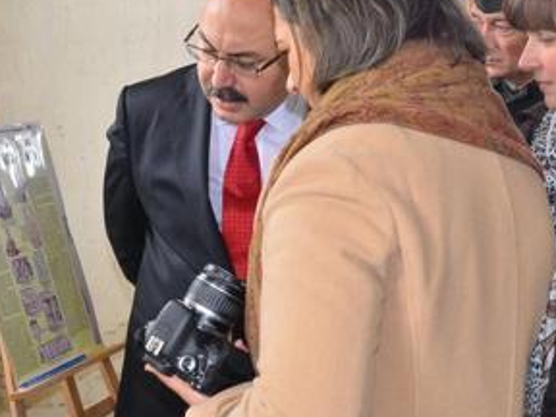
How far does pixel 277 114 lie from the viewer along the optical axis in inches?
84.6

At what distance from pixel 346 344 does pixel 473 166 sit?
25cm

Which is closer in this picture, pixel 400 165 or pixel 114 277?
pixel 400 165

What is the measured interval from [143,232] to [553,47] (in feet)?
3.36

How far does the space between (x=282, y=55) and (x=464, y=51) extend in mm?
761

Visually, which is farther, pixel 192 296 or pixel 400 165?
pixel 192 296

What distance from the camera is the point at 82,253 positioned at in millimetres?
4363

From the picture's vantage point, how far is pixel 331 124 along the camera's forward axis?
1264 mm

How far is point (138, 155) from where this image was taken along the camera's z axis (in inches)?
91.9

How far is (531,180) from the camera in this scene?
1360mm

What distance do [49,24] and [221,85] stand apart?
2262mm

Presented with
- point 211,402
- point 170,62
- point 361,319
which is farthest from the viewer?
point 170,62

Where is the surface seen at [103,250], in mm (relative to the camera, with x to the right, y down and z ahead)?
(-652, 154, 4378)

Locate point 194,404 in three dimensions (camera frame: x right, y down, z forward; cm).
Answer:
(-11, 25, 148)

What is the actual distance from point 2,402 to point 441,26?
3.36 m

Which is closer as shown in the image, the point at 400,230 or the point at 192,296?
the point at 400,230

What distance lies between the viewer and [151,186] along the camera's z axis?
7.47 ft

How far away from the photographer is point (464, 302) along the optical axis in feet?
4.17

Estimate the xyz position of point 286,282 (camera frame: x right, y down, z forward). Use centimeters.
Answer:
(1, 7, 118)

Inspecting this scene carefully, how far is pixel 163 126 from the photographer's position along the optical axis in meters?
2.28

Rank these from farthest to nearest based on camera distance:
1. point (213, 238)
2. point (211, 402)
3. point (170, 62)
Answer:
point (170, 62)
point (213, 238)
point (211, 402)

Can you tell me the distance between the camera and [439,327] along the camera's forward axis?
49.2 inches

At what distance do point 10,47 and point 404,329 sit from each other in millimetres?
3178
